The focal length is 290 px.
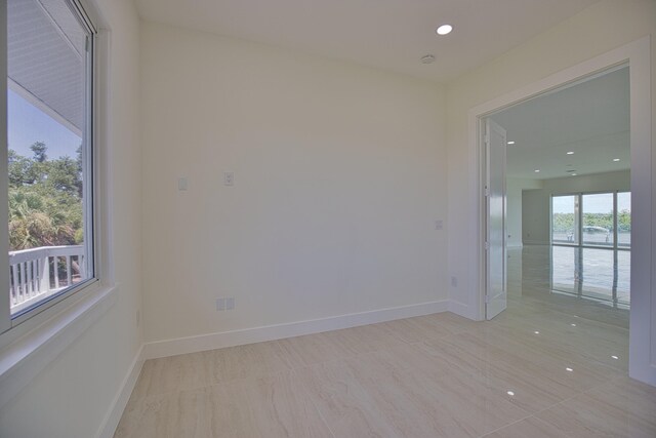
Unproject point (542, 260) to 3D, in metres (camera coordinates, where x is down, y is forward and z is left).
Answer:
(1.19, 8.38, -6.25)

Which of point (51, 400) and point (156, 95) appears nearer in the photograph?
point (51, 400)

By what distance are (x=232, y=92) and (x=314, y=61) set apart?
96 cm

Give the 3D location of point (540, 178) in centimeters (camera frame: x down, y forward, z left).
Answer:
(-181, 1299, -961)

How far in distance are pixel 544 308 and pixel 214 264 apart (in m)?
4.14

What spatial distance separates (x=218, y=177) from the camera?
8.78 feet

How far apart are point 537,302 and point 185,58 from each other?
5.21m

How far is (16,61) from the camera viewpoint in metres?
0.94

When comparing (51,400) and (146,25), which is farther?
(146,25)

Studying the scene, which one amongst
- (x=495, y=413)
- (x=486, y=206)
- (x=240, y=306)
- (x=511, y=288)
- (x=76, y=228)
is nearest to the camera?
(x=76, y=228)

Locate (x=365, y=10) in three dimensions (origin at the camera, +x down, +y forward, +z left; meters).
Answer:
(-1.73, 2.39, -0.31)

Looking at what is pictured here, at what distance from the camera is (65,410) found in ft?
3.60

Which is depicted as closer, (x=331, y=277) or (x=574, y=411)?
(x=574, y=411)

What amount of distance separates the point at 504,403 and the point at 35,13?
3.09 metres

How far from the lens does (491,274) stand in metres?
3.40

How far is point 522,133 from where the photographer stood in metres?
5.76

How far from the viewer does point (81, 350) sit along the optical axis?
1257mm

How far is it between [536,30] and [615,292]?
431 centimetres

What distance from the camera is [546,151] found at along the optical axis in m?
7.29

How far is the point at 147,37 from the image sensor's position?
247 cm

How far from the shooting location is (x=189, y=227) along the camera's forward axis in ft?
8.48

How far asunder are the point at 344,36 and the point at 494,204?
8.30 ft

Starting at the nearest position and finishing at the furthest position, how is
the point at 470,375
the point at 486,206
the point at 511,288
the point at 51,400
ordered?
the point at 51,400
the point at 470,375
the point at 486,206
the point at 511,288
